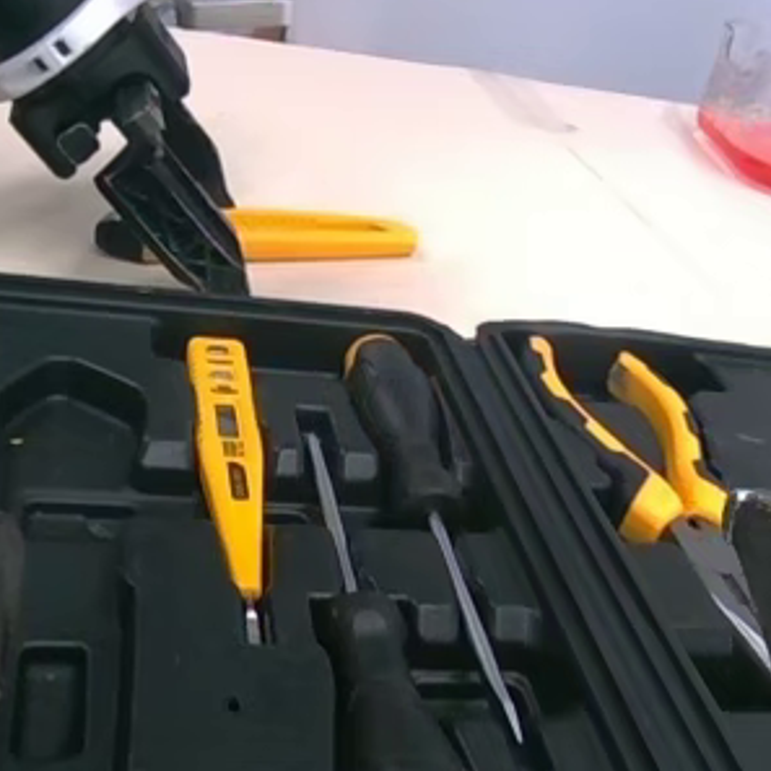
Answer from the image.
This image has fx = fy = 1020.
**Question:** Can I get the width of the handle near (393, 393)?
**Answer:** Approximately 2.2 cm.

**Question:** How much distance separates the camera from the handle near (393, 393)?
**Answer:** Maybe 30.6 cm.

